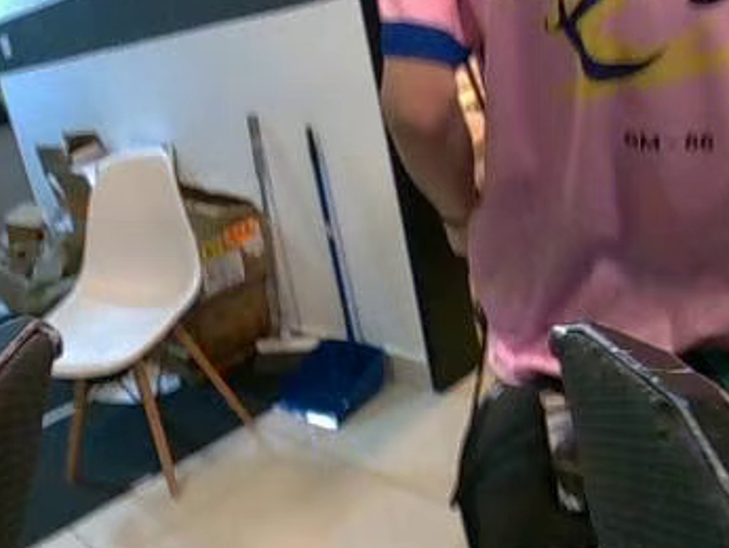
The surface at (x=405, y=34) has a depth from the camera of 0.739 meters.
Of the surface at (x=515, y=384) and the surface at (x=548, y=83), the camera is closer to the surface at (x=548, y=83).
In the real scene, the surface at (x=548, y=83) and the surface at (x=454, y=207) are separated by 0.190 meters, point to point.
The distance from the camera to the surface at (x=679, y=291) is 0.733 meters.
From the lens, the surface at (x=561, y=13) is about 0.662 meters away.
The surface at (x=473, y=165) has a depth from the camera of 0.803 meters.
